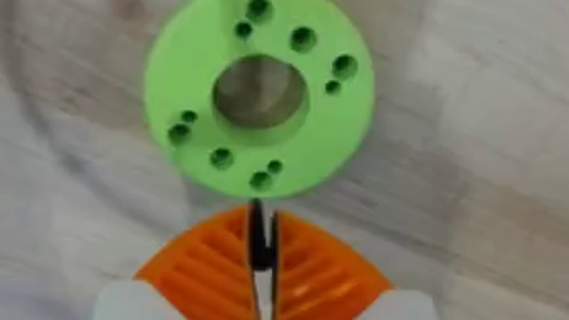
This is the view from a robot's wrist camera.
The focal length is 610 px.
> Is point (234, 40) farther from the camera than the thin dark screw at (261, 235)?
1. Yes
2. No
1.
